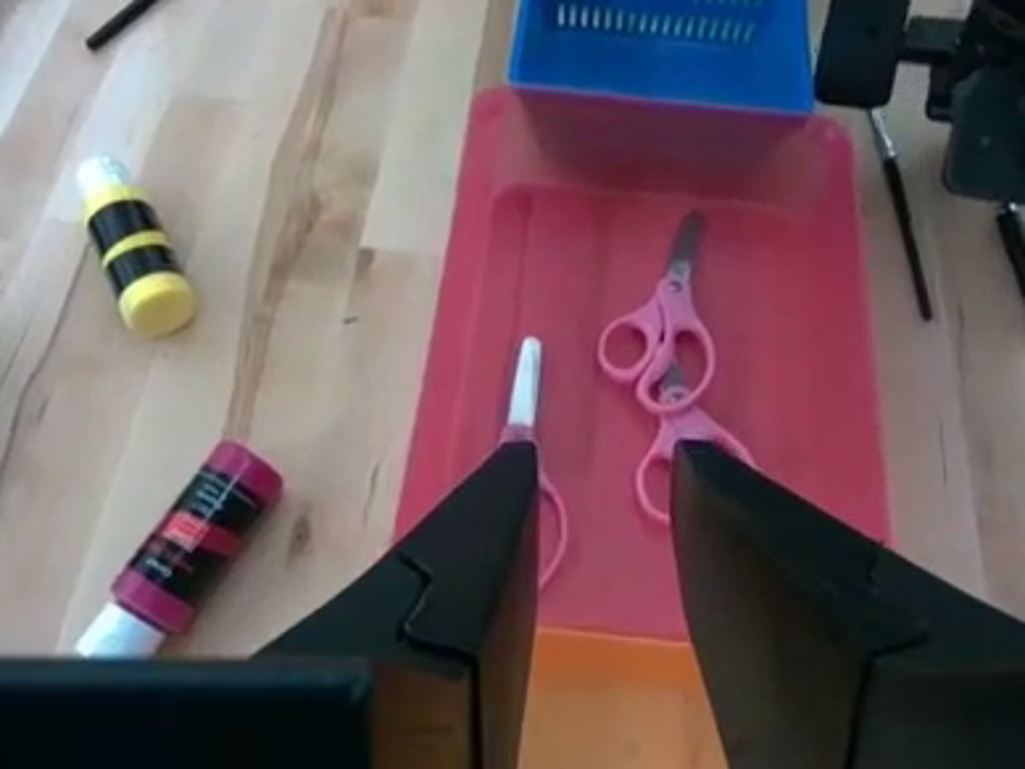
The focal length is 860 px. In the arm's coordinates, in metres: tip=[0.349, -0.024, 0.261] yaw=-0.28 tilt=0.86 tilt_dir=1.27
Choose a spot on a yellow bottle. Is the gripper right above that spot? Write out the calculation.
Yellow bottle: pixel (143, 272)
Where the gripper would land: (541, 698)
Error right in the picture ≈ -0.188 m
Error up in the picture ≈ 0.184 m
Picture right, in the arm's axes = (cos(yaw), sin(yaw)) = (cos(-0.28), sin(-0.28)) = (0.961, -0.276)
Picture up, in the arm's axes = (-sin(yaw), cos(yaw)) = (0.276, 0.961)
Move = error right * picture right + error up * picture up = -0.188 * (0.961, -0.276) + 0.184 * (0.276, 0.961) = (-0.130, 0.229) m
New position = tip + move = (0.349, -0.024) + (-0.130, 0.229) = (0.219, 0.205) m
Length of the move = sqrt((-0.130)^2 + 0.229^2) = 0.263 m
Lined up (within 0.02 m)? 0.263 >= 0.02, so no
